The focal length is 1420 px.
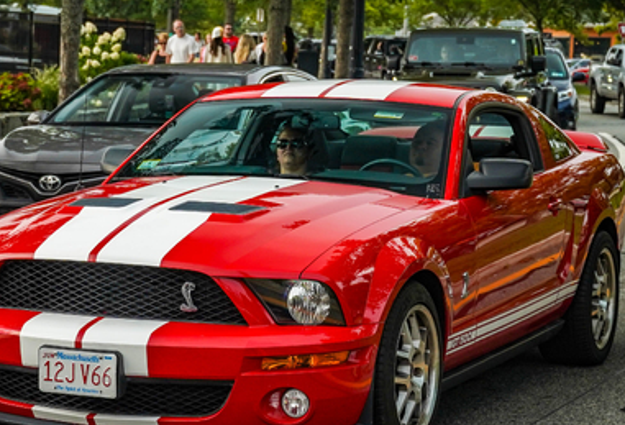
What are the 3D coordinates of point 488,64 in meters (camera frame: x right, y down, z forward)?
(2.61, -2.20, 21.30)

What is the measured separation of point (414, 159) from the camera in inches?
248

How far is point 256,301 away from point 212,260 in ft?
0.71

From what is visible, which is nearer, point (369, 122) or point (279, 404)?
point (279, 404)

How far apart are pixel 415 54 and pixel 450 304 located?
52.9 ft

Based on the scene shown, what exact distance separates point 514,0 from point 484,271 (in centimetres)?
6449

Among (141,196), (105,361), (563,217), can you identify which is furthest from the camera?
(563,217)

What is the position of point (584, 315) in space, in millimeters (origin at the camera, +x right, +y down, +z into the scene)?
(1395, 530, 7337)

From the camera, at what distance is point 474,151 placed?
7.36 m

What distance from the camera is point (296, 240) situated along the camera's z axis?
207 inches

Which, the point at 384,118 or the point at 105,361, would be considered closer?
the point at 105,361

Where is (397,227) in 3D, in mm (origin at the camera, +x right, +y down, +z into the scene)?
(330, 57, 5517)

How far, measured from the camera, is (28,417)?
5.23 metres

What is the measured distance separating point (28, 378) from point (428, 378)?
5.14 feet

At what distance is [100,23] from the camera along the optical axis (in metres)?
28.0

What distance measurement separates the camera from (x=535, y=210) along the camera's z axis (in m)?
6.78

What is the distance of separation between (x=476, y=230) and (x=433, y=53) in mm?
15765

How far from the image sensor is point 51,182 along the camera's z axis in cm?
1023

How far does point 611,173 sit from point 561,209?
3.62ft

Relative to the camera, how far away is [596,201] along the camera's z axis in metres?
7.66

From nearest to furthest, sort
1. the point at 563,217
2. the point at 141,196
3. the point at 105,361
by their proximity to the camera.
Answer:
the point at 105,361 → the point at 141,196 → the point at 563,217

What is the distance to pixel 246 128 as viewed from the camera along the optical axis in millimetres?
6652

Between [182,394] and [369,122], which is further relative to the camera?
[369,122]
